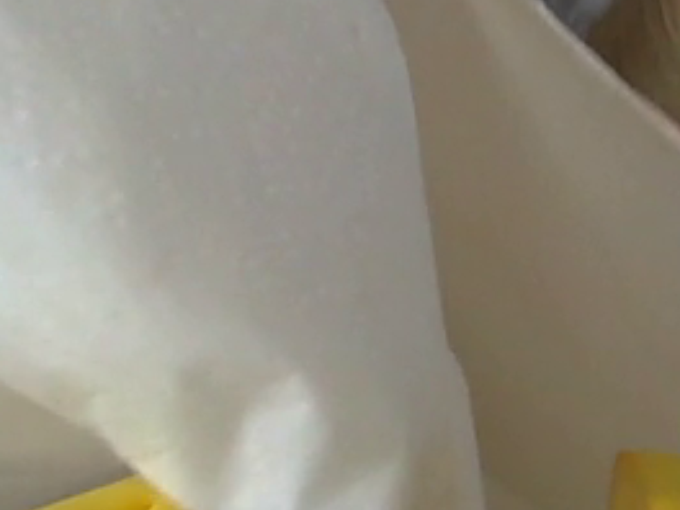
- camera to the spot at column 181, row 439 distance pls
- 3 in
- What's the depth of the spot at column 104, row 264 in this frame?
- 3 in
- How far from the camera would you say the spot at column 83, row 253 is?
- 3 in
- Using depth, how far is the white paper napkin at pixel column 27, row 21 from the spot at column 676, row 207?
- 4 in
